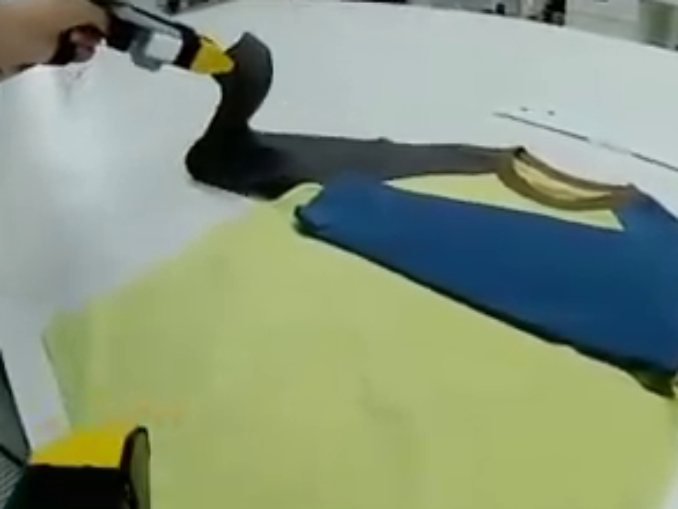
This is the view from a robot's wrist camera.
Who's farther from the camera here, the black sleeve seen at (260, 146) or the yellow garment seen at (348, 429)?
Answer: black sleeve
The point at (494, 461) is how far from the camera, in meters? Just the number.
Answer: 0.213
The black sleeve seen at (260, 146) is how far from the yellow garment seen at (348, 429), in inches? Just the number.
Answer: 14.1
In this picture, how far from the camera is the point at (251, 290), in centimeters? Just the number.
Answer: 33.6
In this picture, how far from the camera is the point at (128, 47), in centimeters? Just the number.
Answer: 33.8
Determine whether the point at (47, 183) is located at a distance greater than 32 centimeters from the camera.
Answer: Yes.
